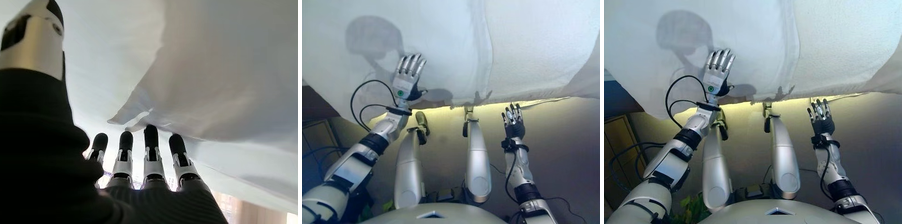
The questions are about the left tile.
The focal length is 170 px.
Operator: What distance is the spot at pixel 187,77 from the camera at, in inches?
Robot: Roughly 4.8 inches from the viewpoint.
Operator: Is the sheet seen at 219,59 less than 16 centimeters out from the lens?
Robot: yes
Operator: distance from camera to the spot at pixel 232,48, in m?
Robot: Roughly 0.104 meters.
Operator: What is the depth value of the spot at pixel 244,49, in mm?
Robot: Depth: 103 millimeters.
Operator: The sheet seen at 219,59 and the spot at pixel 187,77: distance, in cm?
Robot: Somewhere around 2.2 centimeters.
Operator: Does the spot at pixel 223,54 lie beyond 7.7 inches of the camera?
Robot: no
